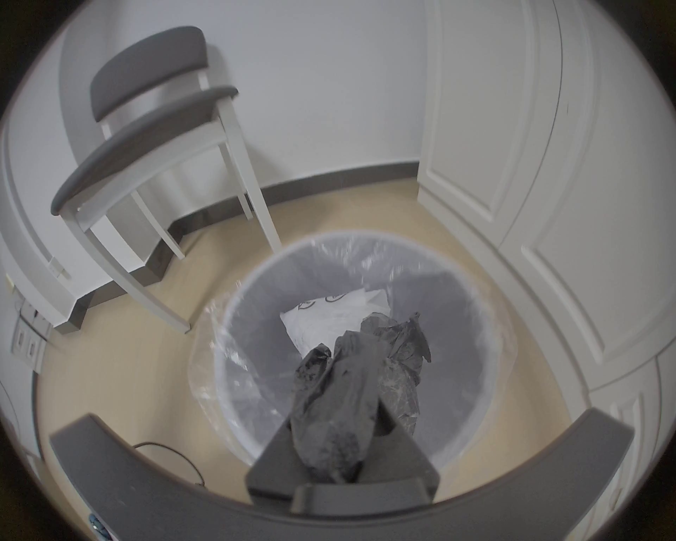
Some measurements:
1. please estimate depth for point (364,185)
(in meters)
0.812 meters
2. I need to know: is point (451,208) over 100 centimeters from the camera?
no
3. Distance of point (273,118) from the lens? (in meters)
0.514 meters
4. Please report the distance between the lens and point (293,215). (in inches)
27.2 inches
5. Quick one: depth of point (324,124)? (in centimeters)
57.6 centimeters
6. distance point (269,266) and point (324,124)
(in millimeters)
679 millimeters
